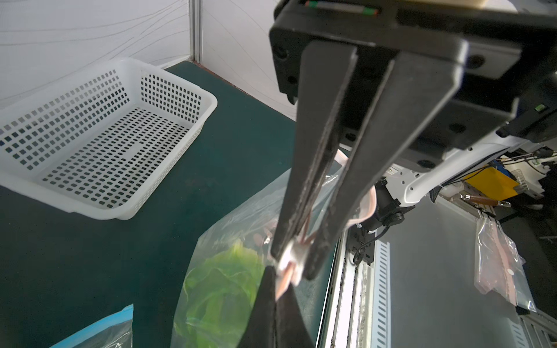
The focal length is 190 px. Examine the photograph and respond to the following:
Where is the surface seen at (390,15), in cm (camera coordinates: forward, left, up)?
(6.5, -3.9, 4.8)

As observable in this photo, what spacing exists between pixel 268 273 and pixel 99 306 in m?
0.369

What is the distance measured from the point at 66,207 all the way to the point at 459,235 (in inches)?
37.82

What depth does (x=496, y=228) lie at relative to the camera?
2.231 feet

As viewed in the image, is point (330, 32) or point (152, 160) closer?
point (330, 32)

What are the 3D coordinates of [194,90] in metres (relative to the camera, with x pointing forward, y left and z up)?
(0.498, 0.207, 0.186)

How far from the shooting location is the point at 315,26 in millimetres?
72

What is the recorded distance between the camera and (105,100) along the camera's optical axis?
0.459 m

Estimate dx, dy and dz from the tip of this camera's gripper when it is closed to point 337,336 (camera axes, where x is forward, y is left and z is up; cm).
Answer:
(27.3, -11.8, -24.7)

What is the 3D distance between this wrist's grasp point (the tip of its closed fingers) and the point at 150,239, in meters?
0.365

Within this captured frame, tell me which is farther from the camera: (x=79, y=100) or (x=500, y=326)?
(x=500, y=326)

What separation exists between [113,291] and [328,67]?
424 millimetres

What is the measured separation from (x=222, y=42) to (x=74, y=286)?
0.754m

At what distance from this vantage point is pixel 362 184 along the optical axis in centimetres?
7.3

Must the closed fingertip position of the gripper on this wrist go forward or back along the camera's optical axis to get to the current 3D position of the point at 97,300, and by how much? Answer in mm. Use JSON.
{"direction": "forward", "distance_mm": 203}

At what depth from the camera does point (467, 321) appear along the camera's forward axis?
0.463 m

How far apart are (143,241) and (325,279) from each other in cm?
37.2

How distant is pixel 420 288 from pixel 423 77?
601 millimetres

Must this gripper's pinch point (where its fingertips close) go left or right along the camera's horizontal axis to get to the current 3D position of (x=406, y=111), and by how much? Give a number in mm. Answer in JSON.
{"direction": "right", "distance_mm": 42}

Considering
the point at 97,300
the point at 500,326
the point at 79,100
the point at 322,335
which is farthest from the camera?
the point at 500,326

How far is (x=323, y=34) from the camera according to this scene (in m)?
0.070

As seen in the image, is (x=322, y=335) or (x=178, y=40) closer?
(x=322, y=335)

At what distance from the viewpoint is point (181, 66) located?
0.706m

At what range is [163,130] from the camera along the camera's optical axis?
20.16 inches

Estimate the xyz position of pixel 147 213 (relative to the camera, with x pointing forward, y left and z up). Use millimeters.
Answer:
(390, 255, -84)

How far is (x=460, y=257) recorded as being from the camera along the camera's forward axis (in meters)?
0.576

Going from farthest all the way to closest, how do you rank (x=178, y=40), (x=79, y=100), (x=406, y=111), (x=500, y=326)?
(x=178, y=40), (x=500, y=326), (x=79, y=100), (x=406, y=111)
